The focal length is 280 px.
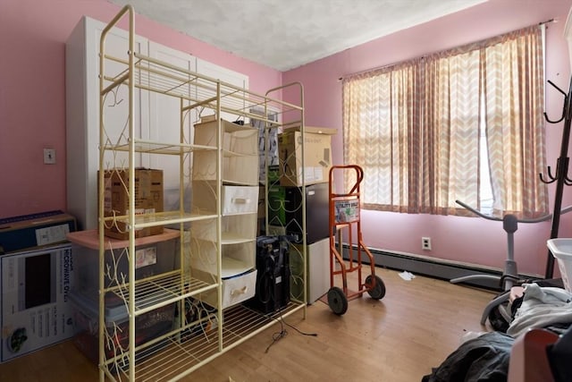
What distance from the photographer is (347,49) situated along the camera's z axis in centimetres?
346

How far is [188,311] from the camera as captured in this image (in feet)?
6.22

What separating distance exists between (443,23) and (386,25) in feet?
1.78

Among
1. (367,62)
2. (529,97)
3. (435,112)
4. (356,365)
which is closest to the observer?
(356,365)

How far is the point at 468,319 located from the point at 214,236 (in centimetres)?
191

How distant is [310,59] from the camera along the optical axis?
3760 mm

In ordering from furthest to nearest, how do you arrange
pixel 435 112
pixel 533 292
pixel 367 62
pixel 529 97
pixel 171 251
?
pixel 367 62 > pixel 435 112 > pixel 529 97 > pixel 171 251 > pixel 533 292

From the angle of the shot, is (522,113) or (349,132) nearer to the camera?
(522,113)

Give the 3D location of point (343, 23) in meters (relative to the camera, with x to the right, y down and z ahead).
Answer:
(0.60, -1.74, 2.88)

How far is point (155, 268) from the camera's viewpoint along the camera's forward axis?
72.6 inches

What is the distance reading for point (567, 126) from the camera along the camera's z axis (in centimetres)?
178

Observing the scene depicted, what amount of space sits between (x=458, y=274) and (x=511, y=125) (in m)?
1.44

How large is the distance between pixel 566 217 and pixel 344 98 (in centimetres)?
237

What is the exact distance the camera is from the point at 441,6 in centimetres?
262

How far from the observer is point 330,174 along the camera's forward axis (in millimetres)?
2172

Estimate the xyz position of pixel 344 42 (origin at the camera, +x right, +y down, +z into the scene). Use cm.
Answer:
(70, -177, 330)

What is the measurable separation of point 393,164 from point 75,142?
9.56 feet

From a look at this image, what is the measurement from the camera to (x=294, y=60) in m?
3.78

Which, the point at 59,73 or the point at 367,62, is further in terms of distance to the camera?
the point at 367,62

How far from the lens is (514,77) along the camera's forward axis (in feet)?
7.81

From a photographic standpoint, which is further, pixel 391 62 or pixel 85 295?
pixel 391 62

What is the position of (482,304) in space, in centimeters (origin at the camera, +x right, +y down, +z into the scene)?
(159, 92, 224)

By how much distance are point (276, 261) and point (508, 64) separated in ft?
8.54
